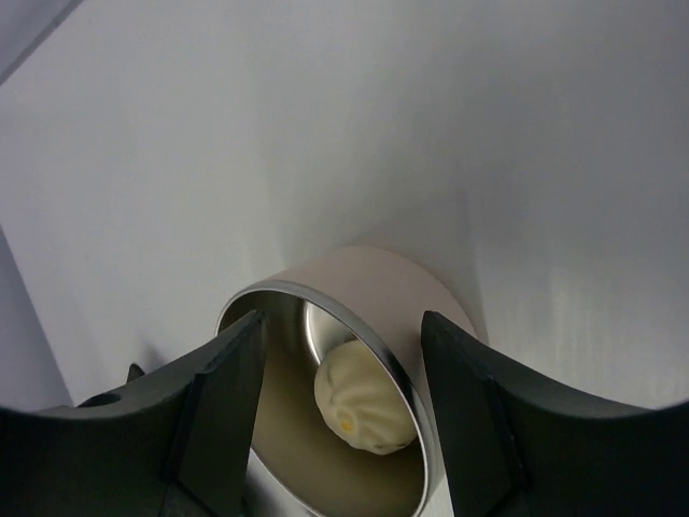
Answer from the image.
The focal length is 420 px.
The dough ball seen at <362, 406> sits 0.054 meters from the gripper's fingertips.
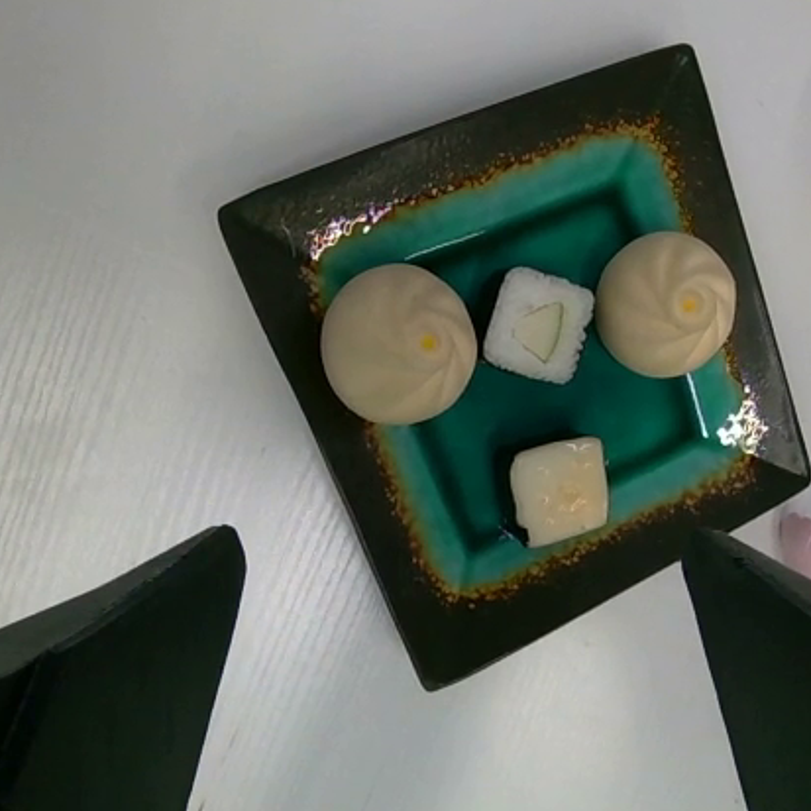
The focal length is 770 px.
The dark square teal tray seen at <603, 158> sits 0.223 meters from the gripper's fingertips.
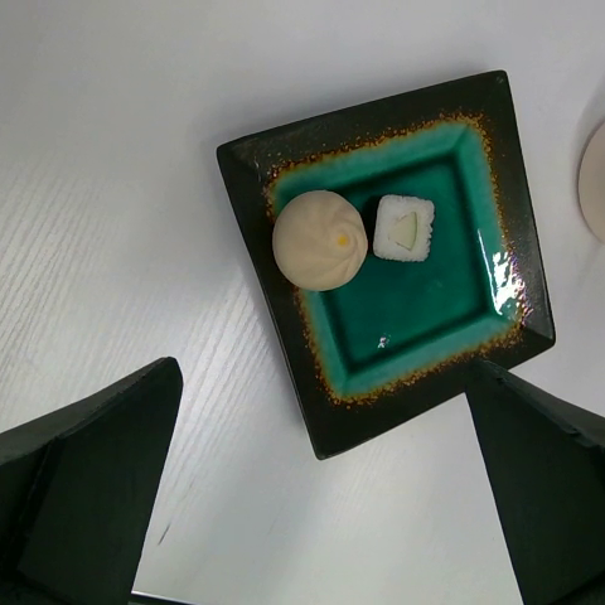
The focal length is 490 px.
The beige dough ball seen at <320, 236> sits 0.137 meters from the gripper's fingertips.
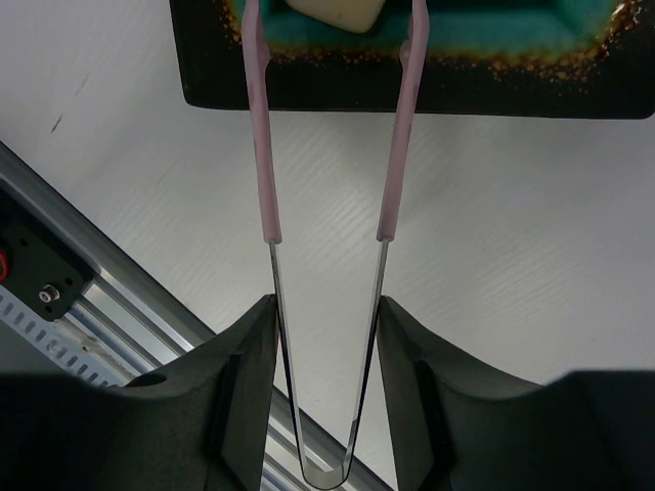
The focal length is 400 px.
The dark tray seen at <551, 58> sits 0.136 meters from the gripper's fingertips.
